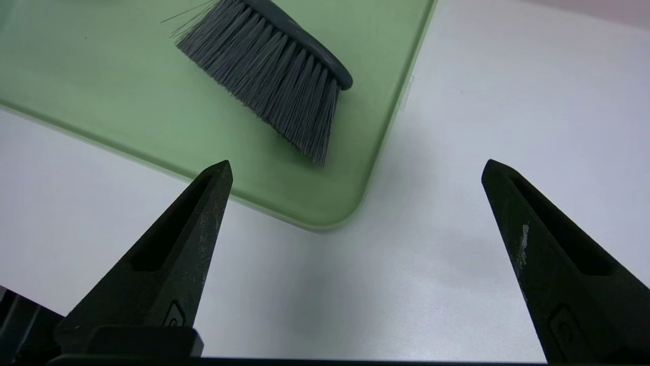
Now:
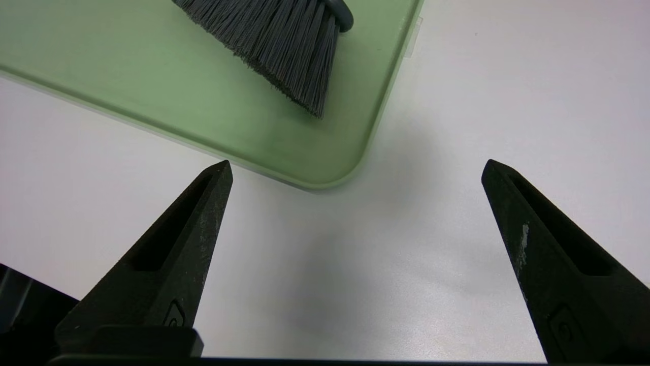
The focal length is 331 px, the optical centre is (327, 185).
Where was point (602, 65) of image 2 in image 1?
[573, 122]
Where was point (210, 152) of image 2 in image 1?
hidden
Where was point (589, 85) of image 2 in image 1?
[562, 139]
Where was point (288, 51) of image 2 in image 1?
[295, 112]
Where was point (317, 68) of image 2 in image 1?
[320, 125]
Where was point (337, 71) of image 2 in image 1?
[338, 122]
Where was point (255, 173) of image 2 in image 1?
[260, 212]
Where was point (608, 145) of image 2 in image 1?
[580, 193]
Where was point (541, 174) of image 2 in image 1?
hidden
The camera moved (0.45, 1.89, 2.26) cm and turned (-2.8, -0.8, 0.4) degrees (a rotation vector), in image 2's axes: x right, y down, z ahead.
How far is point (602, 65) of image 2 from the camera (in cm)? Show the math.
Same point in image 1: (573, 122)
Lens distortion: small
Without the rotation = (573, 122) rotated by (2.8, 0.8, -0.4) degrees = (582, 103)
Disparity in y = 103 - 65 = 38 px
Pixels from centre = 103 - 185 = -82 px
Depth = (focal length * move down - pixels from centre * move ahead) / disparity = (331 * 1.89 - (-82) * 2.26) / 38 = (625.59 - (-185.32)) / 38 = 810.91 / 38 = 21.3 cm
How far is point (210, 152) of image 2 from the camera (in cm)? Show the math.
Same point in image 1: hidden, so can't triangulate
Depth ~ 24.6 cm
